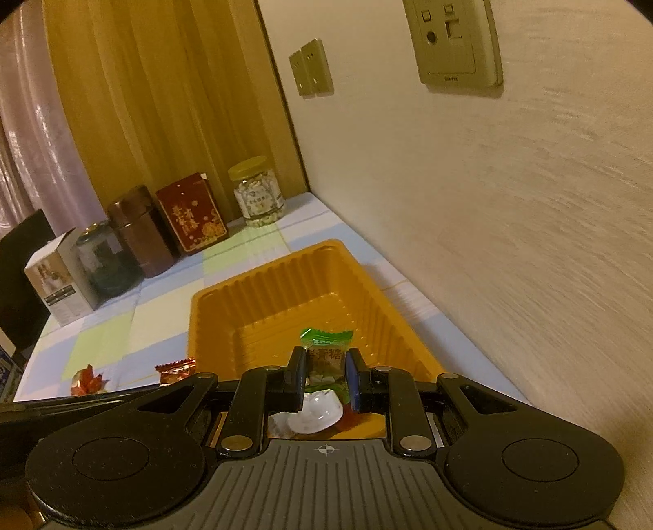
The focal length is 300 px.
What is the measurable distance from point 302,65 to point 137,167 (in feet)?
1.427

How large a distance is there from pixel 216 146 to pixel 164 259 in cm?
28.3

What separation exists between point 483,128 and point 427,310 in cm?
23.0

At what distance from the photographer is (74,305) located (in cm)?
54.3

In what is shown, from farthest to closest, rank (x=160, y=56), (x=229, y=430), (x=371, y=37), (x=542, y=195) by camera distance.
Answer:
(x=160, y=56), (x=371, y=37), (x=542, y=195), (x=229, y=430)

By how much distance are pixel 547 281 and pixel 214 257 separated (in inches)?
22.77

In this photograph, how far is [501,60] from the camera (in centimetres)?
12.5

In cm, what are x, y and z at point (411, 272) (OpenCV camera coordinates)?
(11.2, -1.3, 38.8)

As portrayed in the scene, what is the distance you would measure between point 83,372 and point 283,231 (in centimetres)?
46.5

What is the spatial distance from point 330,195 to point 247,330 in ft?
1.130

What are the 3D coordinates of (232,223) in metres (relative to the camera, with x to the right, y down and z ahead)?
(-0.225, -0.144, 0.712)

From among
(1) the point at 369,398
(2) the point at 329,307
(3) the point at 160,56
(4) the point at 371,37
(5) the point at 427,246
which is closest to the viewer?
(1) the point at 369,398

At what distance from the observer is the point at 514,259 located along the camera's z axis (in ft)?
0.650

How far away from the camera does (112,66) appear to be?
1.389 feet

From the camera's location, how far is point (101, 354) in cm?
44.4

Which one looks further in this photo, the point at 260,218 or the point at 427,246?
the point at 260,218

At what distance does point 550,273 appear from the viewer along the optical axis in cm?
16.7

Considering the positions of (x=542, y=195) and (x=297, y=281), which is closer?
(x=542, y=195)

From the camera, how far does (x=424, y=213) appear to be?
300mm

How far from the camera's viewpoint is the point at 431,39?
16.0 cm

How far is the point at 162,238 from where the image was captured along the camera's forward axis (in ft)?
1.984

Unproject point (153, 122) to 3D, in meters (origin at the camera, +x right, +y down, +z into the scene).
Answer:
(-0.383, -0.359, 0.536)

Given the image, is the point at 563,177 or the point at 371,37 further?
the point at 371,37
